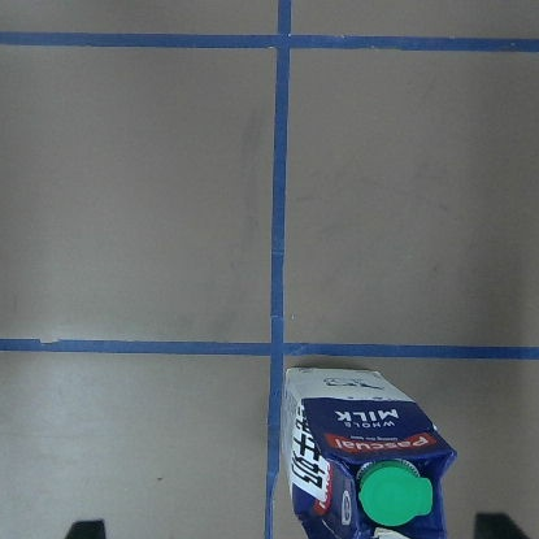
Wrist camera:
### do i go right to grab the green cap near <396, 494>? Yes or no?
yes

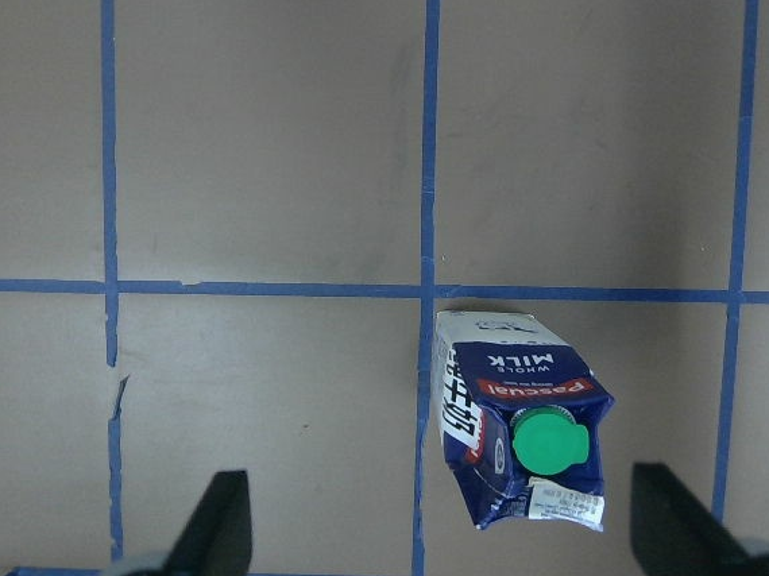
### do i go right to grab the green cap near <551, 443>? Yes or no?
yes

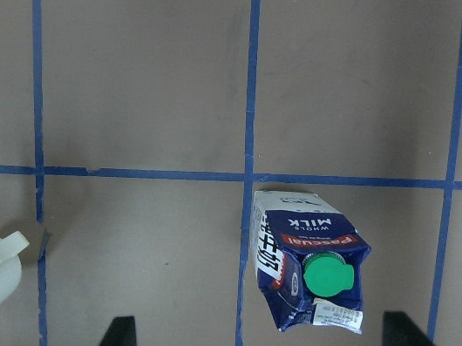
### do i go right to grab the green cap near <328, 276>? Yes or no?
yes

